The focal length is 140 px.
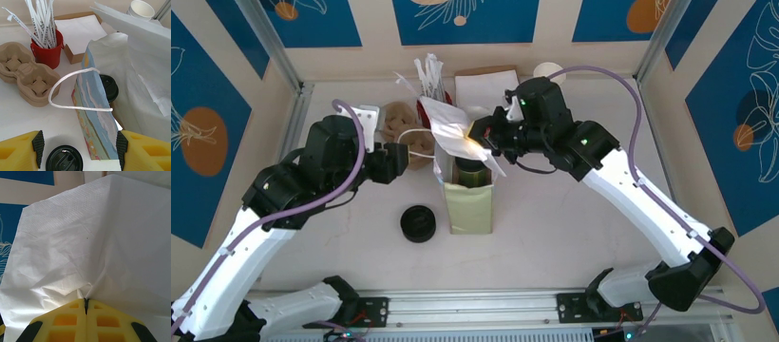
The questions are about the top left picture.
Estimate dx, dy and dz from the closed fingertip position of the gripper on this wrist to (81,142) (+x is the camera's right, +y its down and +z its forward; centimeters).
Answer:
(-0.8, 13.6, 32.4)

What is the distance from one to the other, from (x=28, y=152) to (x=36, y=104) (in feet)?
1.085

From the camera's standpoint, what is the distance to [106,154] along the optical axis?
284mm

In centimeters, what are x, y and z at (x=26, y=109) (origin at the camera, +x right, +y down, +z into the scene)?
(-18.4, 7.4, 42.3)

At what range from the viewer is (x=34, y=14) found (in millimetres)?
399

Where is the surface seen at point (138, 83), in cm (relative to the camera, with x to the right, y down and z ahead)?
(12.0, -0.5, 32.4)

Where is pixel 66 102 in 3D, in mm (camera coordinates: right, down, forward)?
(-64, 58, 465)

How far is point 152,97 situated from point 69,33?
40.2 centimetres

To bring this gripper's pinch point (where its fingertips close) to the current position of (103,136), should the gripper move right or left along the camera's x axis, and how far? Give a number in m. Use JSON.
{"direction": "right", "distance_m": 0.038}

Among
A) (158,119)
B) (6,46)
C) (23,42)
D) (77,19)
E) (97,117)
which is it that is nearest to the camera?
(97,117)

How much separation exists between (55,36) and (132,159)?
463 mm

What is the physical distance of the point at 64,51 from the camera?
0.558 metres

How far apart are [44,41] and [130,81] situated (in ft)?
0.973

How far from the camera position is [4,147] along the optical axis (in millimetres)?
68

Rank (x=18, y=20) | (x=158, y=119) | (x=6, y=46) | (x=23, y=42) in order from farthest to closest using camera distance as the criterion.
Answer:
1. (x=23, y=42)
2. (x=6, y=46)
3. (x=18, y=20)
4. (x=158, y=119)

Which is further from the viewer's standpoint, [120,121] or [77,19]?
[77,19]

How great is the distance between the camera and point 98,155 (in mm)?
333

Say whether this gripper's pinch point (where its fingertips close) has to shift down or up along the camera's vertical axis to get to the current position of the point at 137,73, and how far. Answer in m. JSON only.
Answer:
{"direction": "up", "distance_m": 0.061}

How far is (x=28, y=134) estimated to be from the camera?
3.26 inches

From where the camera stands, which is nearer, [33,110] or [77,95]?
[77,95]

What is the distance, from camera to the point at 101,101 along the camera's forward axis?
8.79 inches

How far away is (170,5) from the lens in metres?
0.779

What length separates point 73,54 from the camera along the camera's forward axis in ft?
1.636

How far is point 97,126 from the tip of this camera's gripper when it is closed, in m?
0.195

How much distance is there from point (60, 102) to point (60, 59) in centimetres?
17.8

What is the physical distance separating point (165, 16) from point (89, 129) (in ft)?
2.709

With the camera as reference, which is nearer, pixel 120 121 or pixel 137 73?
pixel 137 73
